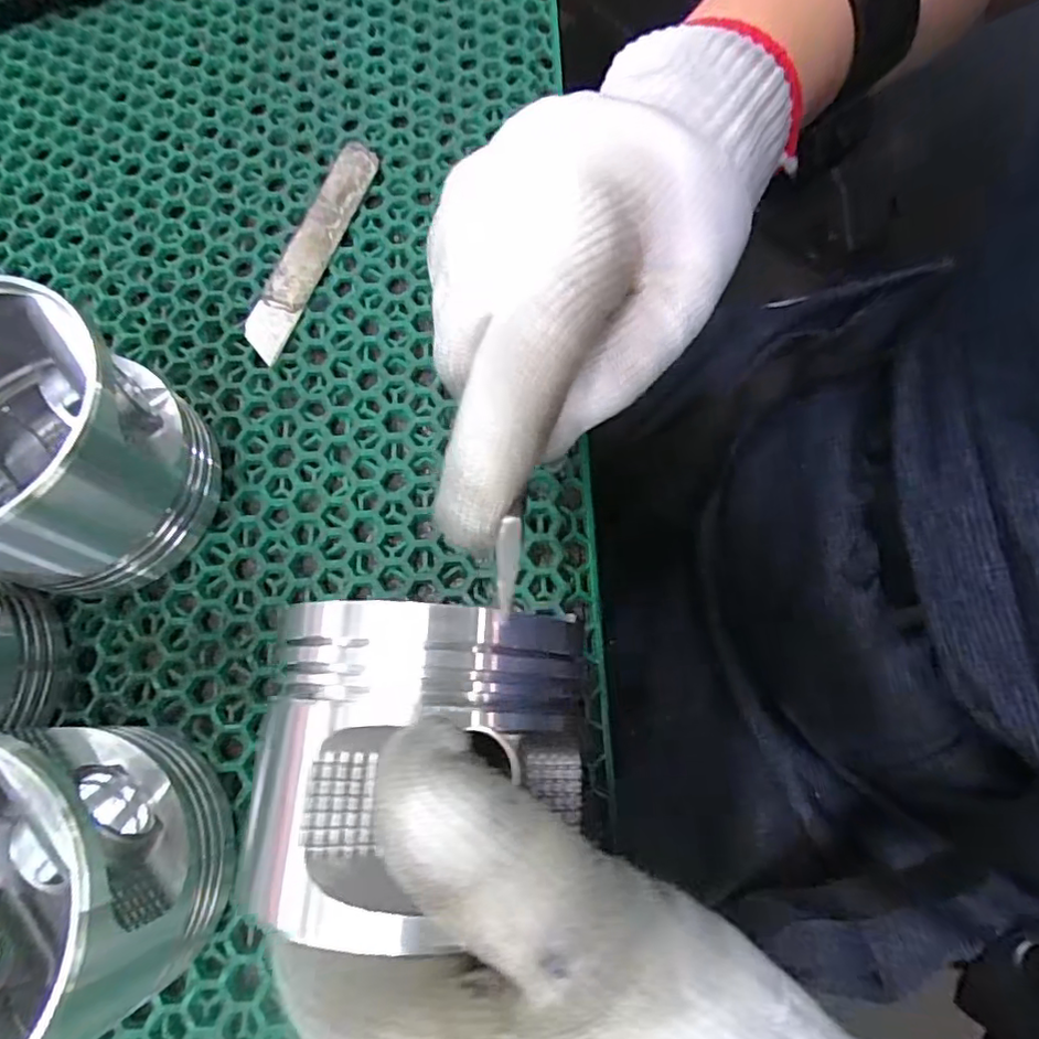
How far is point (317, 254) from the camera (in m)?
0.247
